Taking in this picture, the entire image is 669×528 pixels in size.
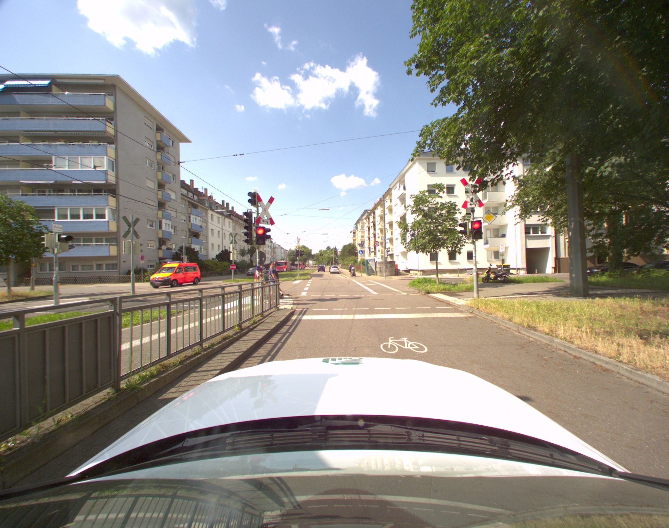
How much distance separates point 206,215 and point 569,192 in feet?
187

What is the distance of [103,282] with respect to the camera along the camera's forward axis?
90.4 feet

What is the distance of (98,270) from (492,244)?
46184 mm

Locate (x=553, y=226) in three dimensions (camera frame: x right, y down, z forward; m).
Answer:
(13.81, -2.30, 16.13)

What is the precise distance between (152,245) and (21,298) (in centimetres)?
1977

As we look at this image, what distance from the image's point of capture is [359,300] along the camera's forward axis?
10.4m

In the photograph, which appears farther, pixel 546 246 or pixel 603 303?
pixel 546 246

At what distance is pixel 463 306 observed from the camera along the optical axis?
316 inches

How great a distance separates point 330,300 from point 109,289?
23.5m

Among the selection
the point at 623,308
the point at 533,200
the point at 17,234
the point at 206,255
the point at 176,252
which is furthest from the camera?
the point at 206,255

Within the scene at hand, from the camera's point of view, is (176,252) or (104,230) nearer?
(104,230)

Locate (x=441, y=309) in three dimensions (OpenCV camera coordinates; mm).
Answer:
(3237, 1464, 7951)

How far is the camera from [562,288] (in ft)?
37.2

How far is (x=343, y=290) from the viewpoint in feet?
48.7

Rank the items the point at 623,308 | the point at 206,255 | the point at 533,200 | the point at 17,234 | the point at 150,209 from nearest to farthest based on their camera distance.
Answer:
the point at 623,308
the point at 533,200
the point at 17,234
the point at 150,209
the point at 206,255

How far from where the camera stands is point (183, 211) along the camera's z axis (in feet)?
144

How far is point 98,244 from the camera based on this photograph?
1135 inches

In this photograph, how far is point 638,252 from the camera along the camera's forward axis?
11563mm

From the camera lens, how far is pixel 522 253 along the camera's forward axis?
28565 millimetres

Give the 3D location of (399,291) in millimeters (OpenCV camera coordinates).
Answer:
(3362, 1565, 13858)

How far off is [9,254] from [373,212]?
2207 inches

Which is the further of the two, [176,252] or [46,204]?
[176,252]

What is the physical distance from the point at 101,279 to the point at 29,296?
1453 centimetres
